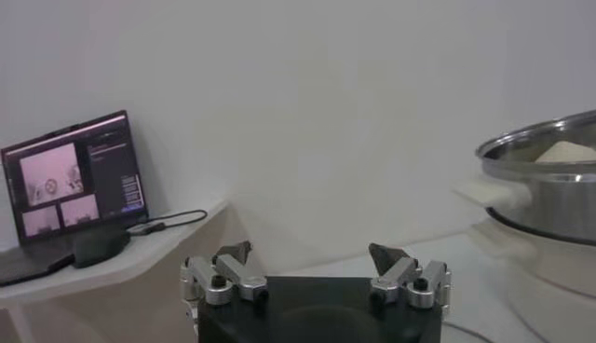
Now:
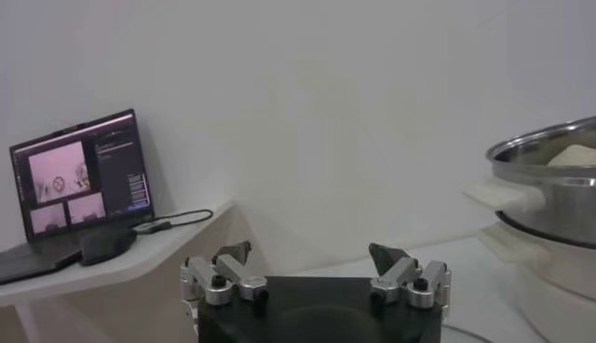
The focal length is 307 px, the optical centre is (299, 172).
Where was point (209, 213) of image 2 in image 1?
[204, 214]
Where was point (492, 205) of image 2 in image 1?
[481, 202]
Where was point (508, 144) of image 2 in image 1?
[498, 141]
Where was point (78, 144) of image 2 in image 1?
[71, 145]
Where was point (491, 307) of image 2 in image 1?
[482, 302]
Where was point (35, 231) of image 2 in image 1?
[28, 234]
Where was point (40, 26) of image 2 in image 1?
[29, 27]
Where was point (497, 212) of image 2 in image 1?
[487, 209]
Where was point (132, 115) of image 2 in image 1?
[125, 116]
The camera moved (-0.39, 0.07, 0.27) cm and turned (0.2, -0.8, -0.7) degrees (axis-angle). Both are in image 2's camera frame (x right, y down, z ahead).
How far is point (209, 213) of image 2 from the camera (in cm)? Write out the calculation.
In image 1: (204, 214)
Lens distortion: small
Corrected for the turn = (204, 214) rotated by (-0.2, 0.8, 0.7) degrees = (208, 214)
Disparity in x = 208 − 209 = -1 px, too small to triangulate
Depth ≈ 56.7 cm
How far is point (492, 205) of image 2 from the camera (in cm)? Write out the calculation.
In image 1: (481, 202)
Lens distortion: small
Corrected for the turn = (481, 202) rotated by (-0.2, 0.8, 0.7) degrees = (487, 206)
Disparity in x = 487 − 492 = -5 px, too small to triangulate
Depth ≈ 30.8 cm
